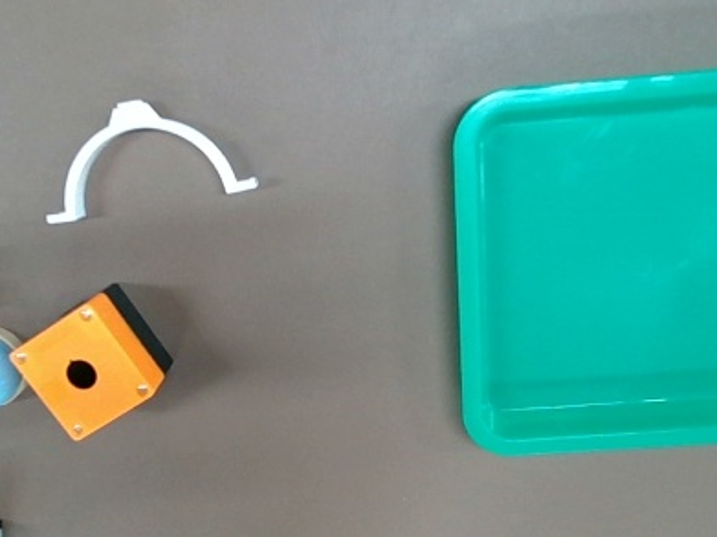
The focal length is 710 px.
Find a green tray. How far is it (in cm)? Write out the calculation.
Location: (679, 239)
Edge pixels: (670, 75), (691, 442)
Span in the image = √((691 - 670)² + (442 - 75)²) = 368 px
True span ≈ 26.4 cm
Depth = focal length · true span / span in the image = 710 · 26.4 / 368 = 50.9 cm
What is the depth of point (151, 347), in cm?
52.2
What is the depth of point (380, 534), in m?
0.59
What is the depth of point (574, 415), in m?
0.54
